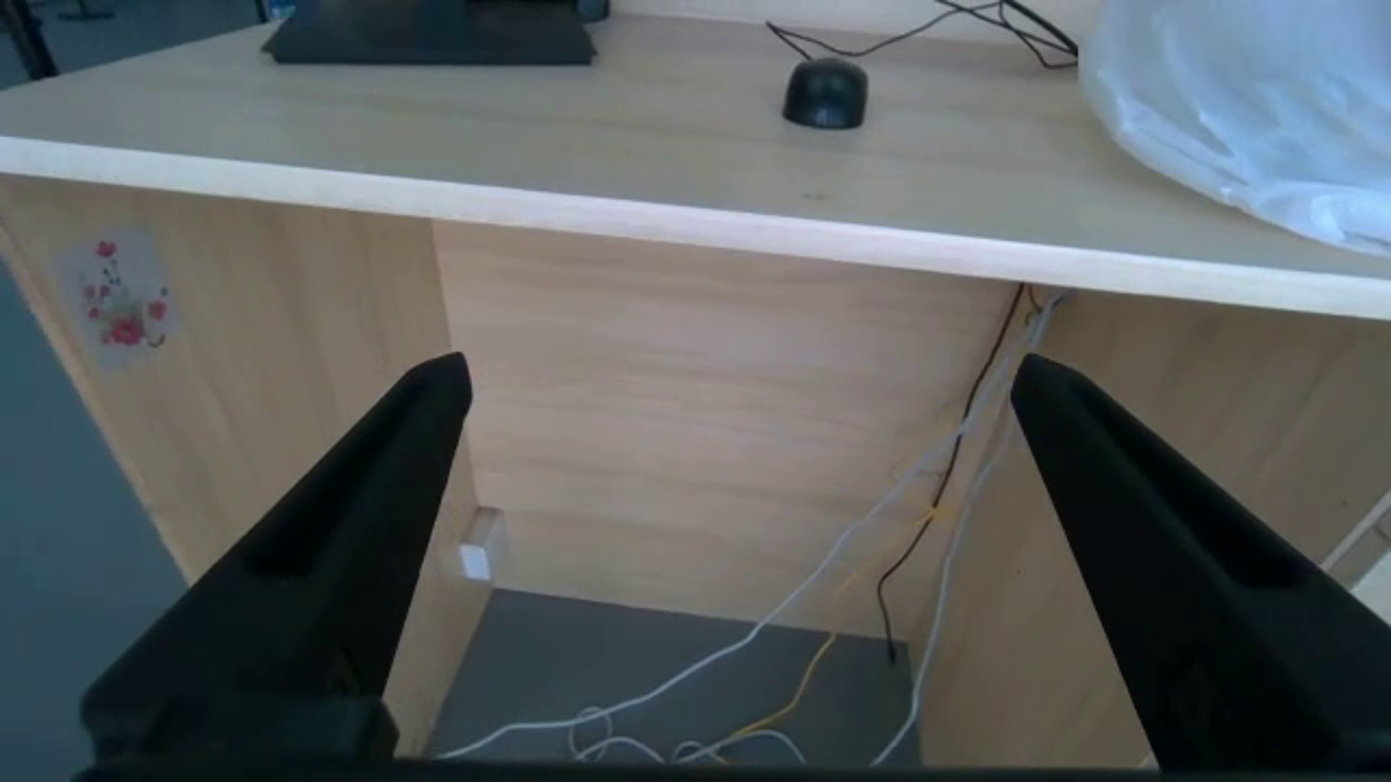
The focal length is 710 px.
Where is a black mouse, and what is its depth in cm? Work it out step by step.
Position in the image: (829, 85)
Edges: (787, 93), (866, 93)
Apparent size = 866 - 787 = 79 px
True size: about 4.7 cm
Distance = focal length * true size / apparent size = 710 * 4.7 / 79 = 42.2 cm
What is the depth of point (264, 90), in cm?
43.4
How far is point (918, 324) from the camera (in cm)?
82.6
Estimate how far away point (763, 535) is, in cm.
107.5
